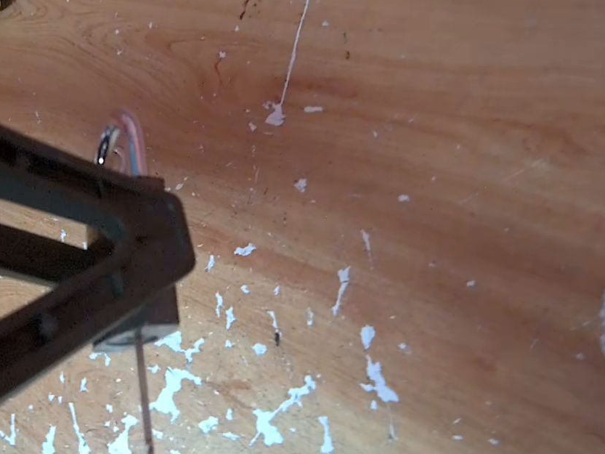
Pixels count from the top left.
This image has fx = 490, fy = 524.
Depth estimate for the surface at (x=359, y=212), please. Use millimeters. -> About 268 mm.
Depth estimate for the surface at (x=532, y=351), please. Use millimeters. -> About 240 mm.
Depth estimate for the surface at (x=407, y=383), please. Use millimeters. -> About 241 mm.
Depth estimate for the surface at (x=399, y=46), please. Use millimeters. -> About 293 mm.
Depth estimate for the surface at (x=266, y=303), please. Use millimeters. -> About 259 mm.
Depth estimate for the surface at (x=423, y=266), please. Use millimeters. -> About 256 mm.
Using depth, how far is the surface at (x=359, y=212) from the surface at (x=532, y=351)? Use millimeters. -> About 90 mm.
